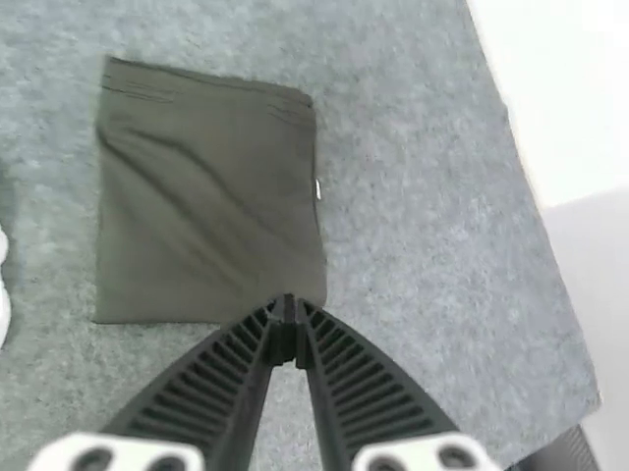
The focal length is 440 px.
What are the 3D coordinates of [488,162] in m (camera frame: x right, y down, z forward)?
(0.154, -0.069, 0.415)

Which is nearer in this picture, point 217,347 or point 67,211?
point 217,347

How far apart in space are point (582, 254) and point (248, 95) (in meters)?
0.341

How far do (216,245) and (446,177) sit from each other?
0.704 ft

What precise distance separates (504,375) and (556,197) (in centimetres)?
17.5

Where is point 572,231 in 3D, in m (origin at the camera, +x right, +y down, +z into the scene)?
(0.237, -0.005, 0.424)

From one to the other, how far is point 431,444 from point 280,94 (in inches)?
12.02

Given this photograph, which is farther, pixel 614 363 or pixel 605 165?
pixel 614 363

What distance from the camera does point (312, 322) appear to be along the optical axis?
12.2cm

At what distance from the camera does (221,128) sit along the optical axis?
1.040 feet

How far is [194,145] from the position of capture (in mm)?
311

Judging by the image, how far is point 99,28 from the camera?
12.45 inches

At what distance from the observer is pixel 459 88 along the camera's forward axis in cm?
41.3

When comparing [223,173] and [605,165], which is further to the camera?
[605,165]

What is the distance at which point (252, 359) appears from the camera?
4.16 inches

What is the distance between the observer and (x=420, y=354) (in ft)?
1.210

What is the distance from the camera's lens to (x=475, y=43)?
425mm
